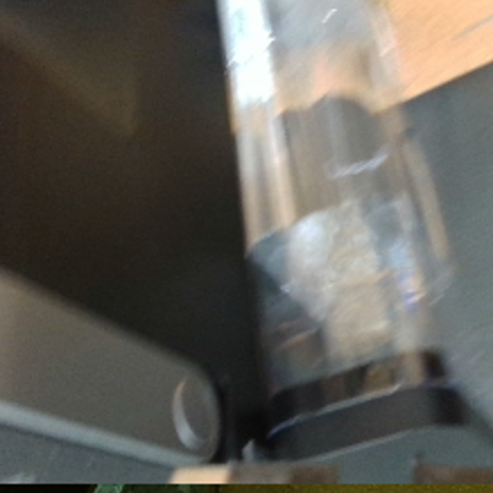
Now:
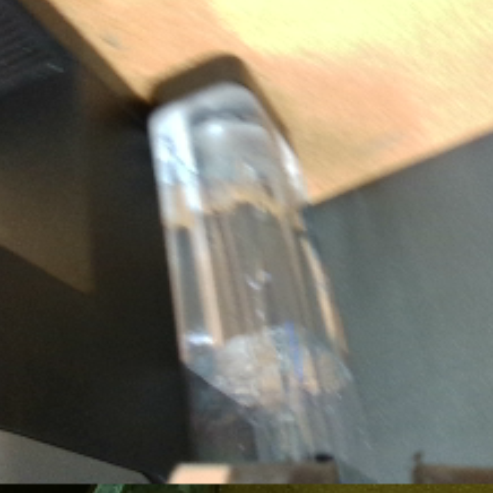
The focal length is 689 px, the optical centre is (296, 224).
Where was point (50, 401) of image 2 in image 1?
[80, 255]
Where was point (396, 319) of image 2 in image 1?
out of view
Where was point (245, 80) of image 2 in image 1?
out of view
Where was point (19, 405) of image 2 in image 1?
[33, 249]
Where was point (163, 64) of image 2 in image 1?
out of view
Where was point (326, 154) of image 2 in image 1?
[416, 39]
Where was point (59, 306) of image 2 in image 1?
[94, 145]
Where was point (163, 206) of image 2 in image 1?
[227, 75]
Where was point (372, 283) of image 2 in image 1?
[471, 192]
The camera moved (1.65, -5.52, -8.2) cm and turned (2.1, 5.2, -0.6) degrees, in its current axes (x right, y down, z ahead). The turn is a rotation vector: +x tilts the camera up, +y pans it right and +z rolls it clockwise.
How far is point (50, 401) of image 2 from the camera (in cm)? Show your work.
Match in image 1: (80, 255)
Lens distortion: small
Corrected for the turn = (80, 255) rotated by (-2.1, -5.2, 0.6) degrees = (8, 279)
Parallax in y = 279 - 401 = -122 px
Pixels from centre = 279 - 224 = 55 px
Depth = (focal length * move down - pixels from centre * move ahead) / parallax = (689 * (-5.52) - 55 * (-8.2)) / (-122) = (-3803.28 - (-451)) / (-122) = -3352.28 / (-122) = 27.5 cm
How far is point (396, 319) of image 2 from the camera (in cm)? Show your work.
Match in image 1: out of view, so can't triangulate
Estimated depth ~ 58.0 cm
